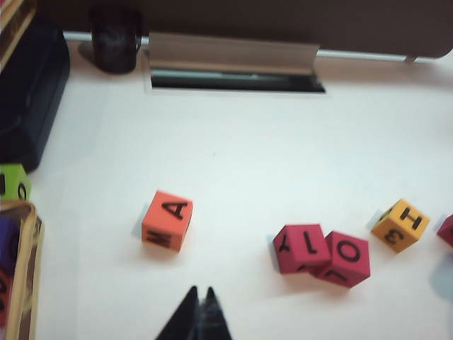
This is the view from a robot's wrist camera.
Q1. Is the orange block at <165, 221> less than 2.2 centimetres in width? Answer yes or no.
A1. no

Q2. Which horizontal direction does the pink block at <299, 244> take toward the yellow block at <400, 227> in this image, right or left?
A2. right

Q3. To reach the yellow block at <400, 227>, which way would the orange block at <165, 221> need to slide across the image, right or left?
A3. right

